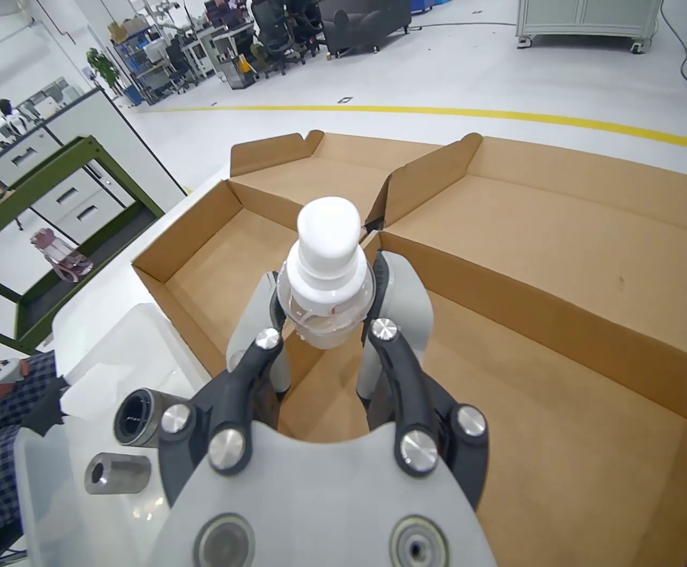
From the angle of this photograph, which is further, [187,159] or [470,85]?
[187,159]

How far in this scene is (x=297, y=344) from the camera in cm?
24.2

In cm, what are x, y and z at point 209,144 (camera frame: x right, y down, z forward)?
(-131.6, -137.0, 272.7)

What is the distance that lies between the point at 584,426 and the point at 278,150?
0.568 m

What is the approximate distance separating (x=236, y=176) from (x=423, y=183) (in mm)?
328

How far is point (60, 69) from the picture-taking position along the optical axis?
12.809ft

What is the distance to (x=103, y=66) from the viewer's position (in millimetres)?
4238

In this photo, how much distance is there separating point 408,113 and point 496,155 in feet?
5.833

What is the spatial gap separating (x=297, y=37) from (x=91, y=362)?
490.5 centimetres

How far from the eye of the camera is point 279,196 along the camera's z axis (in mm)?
365

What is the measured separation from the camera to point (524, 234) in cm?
23.1

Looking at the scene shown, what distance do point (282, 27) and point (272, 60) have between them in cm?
45.7

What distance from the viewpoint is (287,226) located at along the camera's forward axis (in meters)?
0.419

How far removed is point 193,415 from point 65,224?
2.029m

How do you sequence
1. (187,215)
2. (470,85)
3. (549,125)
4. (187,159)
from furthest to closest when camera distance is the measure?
(187,159) > (470,85) > (549,125) > (187,215)

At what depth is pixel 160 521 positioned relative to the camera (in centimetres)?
23.6

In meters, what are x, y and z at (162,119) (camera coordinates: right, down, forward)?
(-2.842, -2.580, 4.207)

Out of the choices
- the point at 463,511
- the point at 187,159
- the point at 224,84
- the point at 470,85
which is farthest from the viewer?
the point at 224,84

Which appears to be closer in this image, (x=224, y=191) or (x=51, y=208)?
(x=224, y=191)

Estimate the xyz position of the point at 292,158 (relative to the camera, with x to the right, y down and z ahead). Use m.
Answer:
(-0.080, -0.234, 0.526)

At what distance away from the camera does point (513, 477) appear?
173 millimetres

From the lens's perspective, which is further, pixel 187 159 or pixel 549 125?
pixel 187 159

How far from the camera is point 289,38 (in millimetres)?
3483
